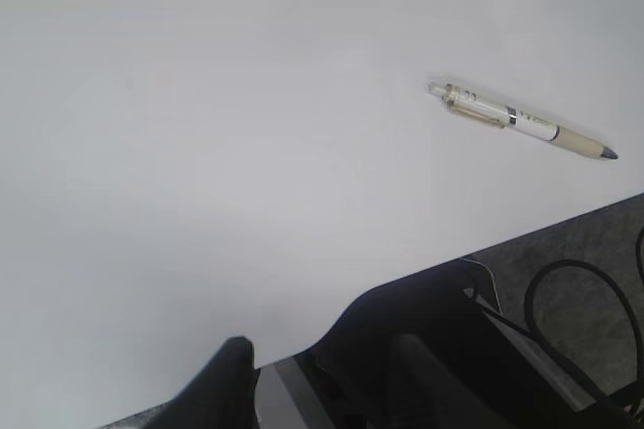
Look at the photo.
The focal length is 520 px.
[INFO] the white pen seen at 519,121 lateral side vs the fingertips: right
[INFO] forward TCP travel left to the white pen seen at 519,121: 0.257 meters
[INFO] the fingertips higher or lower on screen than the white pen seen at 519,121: lower
